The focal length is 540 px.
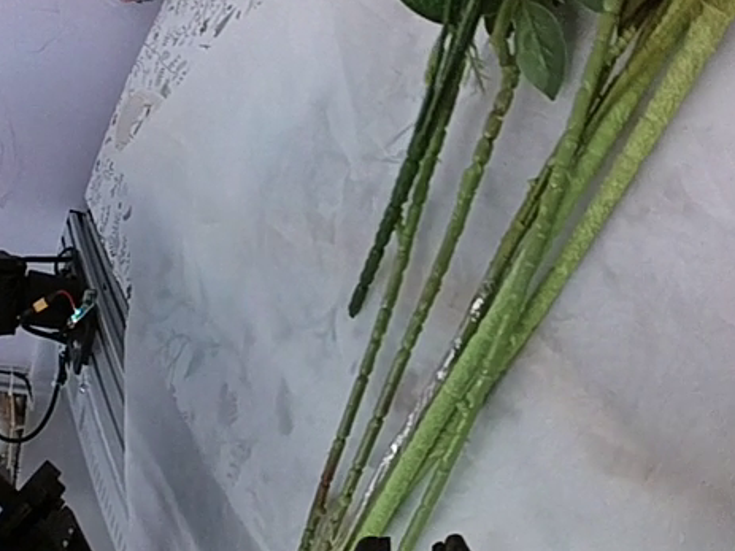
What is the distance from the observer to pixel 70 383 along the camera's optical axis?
0.544 meters

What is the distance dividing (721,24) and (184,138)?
380 millimetres

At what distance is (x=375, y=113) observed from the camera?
0.241m

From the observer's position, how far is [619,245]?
146 millimetres

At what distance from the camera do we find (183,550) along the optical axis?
0.970ft

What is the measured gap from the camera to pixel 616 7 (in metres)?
0.133

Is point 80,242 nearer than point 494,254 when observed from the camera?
No

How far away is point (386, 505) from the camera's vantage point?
0.590ft

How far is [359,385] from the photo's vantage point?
198 millimetres

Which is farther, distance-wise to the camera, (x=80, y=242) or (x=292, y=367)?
(x=80, y=242)

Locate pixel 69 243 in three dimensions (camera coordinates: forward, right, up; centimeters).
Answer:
(68.5, -42.1, 4.5)

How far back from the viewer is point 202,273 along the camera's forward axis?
1.095 ft

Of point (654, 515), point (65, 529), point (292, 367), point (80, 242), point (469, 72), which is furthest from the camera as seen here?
point (80, 242)

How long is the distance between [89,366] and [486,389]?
471mm

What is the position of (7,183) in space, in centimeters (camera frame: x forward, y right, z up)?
(65.6, -52.1, 13.2)

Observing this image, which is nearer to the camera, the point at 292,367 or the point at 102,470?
the point at 292,367

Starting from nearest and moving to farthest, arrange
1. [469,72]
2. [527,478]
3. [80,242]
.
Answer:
1. [527,478]
2. [469,72]
3. [80,242]

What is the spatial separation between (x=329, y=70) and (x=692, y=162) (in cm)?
19.8

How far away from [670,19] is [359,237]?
0.487 feet

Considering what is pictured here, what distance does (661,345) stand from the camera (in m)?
0.131

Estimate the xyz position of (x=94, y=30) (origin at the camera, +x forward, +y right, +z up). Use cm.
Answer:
(63.8, -38.4, 33.8)

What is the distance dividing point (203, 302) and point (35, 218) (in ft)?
1.822

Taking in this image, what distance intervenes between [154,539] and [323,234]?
252 millimetres
